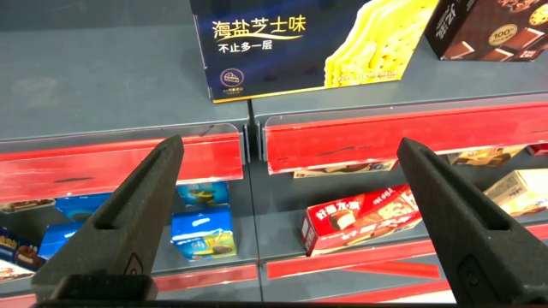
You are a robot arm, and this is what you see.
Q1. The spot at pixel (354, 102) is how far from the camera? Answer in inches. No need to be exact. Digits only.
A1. 9

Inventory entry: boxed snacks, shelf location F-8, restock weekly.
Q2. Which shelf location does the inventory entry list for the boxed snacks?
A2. The entry lists shelf location F-8.

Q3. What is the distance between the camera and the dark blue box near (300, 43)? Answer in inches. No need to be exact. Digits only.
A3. 8

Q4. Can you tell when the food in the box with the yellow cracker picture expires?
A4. No, I can't tell its expiry date from this photo.

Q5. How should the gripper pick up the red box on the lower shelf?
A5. Grip it gently by its sides so that the thin packaging isn't crushed.

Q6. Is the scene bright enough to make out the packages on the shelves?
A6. Yes, the lighting is bright enough to see the packages and their colours.

